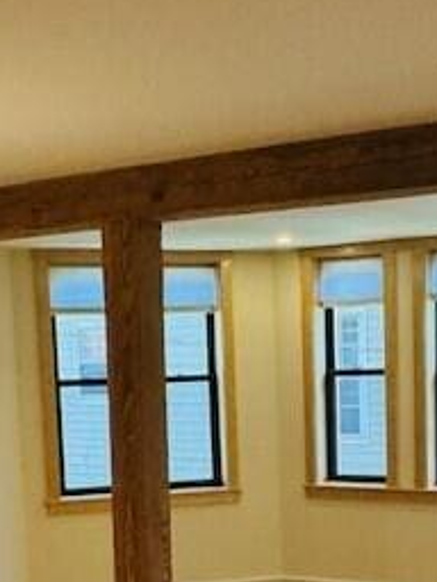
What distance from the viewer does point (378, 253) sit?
6.78m

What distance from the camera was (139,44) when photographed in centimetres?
256

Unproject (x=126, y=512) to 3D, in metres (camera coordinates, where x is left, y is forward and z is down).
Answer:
(0.40, 4.02, 0.95)

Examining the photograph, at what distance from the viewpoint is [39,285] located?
6.67 metres

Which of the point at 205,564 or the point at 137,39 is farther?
the point at 205,564

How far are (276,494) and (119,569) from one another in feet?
10.4

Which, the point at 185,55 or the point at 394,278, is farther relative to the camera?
the point at 394,278

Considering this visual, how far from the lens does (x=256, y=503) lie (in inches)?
275

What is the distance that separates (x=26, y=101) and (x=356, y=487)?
4507 millimetres

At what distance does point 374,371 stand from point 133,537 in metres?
3.28

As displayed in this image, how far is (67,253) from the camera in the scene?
6665mm

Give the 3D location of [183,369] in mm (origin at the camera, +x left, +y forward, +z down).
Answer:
(256, 6966, 579)

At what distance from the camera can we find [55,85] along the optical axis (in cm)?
292

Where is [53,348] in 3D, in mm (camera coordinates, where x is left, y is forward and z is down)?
(1132, 6652, 413)

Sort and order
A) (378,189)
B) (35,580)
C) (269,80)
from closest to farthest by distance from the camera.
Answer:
(269,80) → (378,189) → (35,580)

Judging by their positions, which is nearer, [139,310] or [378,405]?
[139,310]

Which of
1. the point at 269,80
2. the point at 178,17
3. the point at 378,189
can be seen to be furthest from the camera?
the point at 378,189

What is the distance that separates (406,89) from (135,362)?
5.40ft

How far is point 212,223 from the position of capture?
583 cm

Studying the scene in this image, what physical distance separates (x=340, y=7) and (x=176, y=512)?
5.03 meters

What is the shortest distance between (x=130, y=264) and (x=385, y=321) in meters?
3.08

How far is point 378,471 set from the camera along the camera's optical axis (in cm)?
684

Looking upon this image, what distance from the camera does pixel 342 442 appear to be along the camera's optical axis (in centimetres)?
702
